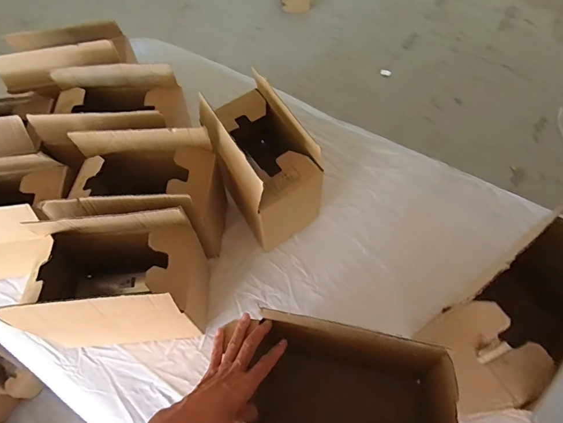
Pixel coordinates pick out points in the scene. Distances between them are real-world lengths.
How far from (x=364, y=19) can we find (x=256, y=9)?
680 millimetres

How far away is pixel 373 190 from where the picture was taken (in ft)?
2.519

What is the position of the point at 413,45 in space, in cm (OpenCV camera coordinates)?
(75.3, -94.3, 214.0)

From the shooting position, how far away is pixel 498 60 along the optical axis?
2169mm

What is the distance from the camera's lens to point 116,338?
0.626m

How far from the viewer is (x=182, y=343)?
63.3 centimetres

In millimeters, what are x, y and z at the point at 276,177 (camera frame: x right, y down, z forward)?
(-10, -55, 600)

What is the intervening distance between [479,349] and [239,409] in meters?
0.301

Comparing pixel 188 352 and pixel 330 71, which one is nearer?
pixel 188 352

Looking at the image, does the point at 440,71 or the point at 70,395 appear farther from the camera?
the point at 440,71

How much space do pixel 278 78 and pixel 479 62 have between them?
1138mm

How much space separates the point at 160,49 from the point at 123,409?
37.14 inches

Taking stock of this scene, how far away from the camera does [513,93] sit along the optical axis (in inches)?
79.12

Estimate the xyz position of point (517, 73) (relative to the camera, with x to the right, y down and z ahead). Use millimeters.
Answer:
(1314, -768, 2118)

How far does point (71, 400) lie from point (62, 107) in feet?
1.752

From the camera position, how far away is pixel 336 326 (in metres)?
0.423

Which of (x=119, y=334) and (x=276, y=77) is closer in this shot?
(x=119, y=334)

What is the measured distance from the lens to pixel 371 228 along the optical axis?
28.55 inches

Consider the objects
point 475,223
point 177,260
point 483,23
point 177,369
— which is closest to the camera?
point 177,260

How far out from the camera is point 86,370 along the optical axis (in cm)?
61.3

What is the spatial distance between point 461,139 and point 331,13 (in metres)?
1.151

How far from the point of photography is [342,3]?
230.0 cm

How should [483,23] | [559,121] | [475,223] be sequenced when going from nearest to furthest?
[475,223]
[559,121]
[483,23]
